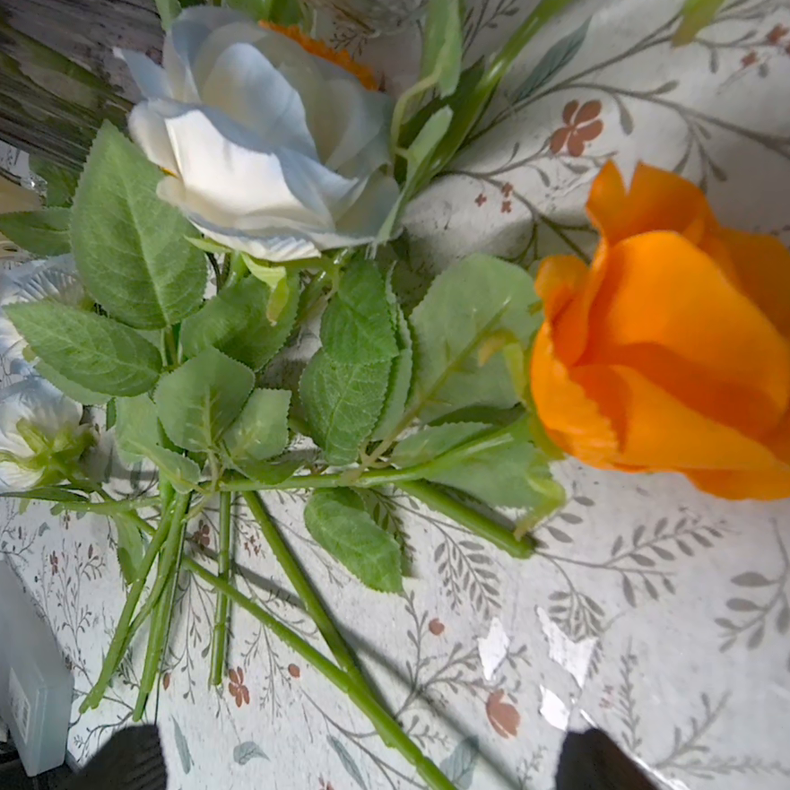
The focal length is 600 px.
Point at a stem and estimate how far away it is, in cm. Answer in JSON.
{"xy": [423, 490], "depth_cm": 20.6}
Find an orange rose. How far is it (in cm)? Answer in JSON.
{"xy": [692, 371], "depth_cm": 10.6}
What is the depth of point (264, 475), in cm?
23.1
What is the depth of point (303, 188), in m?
0.155
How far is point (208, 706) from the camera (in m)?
0.315
